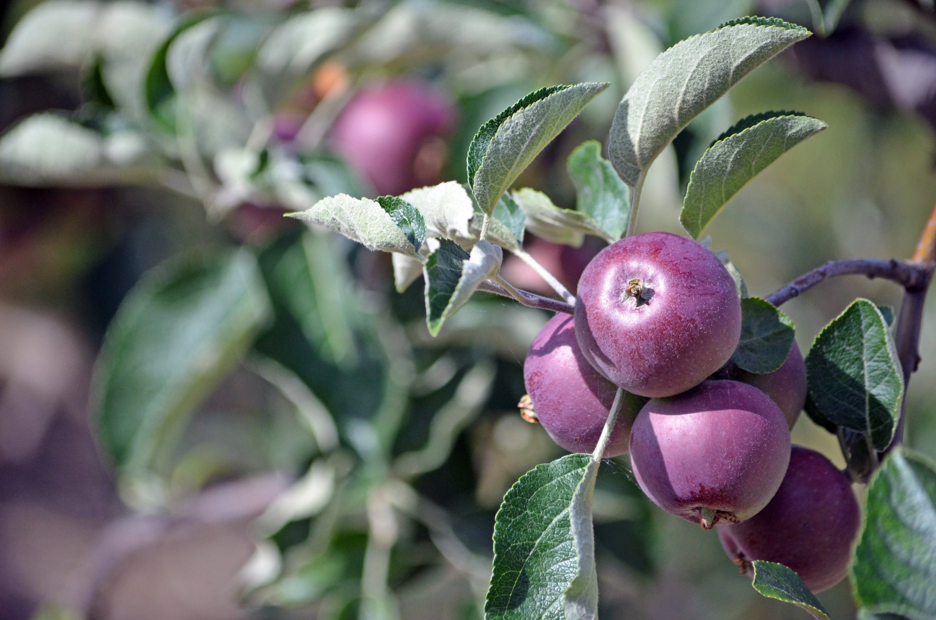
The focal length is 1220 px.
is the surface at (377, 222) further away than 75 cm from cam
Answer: No
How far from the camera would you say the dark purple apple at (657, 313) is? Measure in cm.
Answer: 36.1
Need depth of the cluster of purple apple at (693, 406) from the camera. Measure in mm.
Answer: 369
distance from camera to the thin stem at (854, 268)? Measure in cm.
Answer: 40.1
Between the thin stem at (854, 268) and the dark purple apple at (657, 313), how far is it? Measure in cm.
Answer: 8.3
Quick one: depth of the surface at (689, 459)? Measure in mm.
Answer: 363
